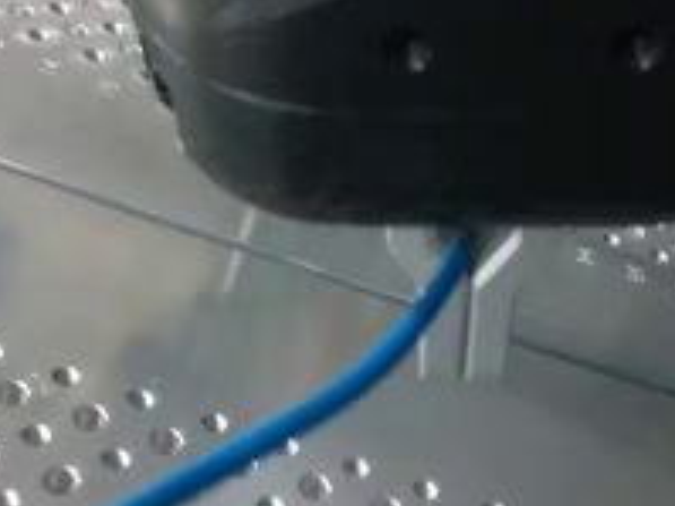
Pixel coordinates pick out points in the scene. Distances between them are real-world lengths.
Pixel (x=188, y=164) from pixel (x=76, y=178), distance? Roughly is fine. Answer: ~38mm
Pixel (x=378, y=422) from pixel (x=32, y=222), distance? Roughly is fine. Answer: ~118mm
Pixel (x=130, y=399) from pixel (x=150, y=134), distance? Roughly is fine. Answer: ~112mm
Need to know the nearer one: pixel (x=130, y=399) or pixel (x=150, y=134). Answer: pixel (x=130, y=399)
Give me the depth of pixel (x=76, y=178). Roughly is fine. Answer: ~328mm
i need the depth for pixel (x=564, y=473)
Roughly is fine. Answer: ~297mm
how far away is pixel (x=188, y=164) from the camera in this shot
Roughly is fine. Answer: ~348mm
